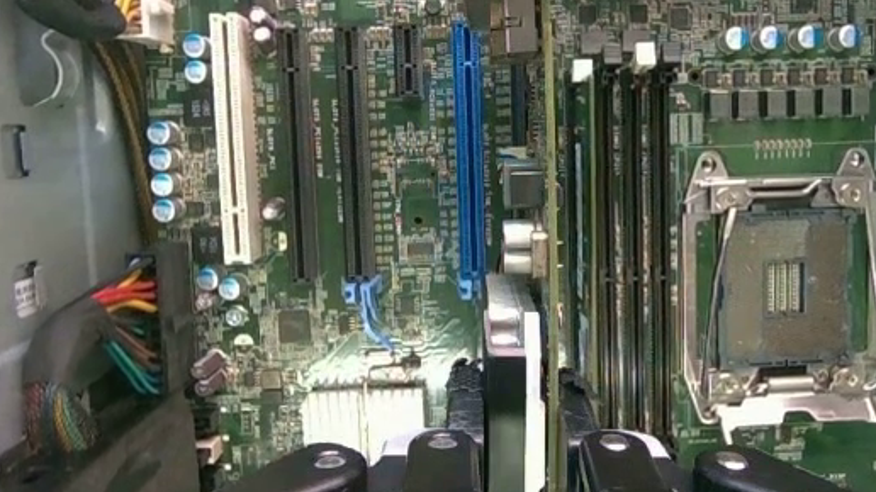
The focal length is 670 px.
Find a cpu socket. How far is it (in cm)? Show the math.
Position in the image: (783, 316)
Edge pixels: (782, 177), (787, 413)
Span in pixels = √((787 − 782)² + (413 − 177)²) = 236 px
Actual span ≈ 8.7 cm
Distance = focal length × actual span / span in pixels = 670 × 8.7 / 236 = 24.7 cm
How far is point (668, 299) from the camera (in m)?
0.246
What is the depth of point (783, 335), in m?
0.249
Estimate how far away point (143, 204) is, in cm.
23.8
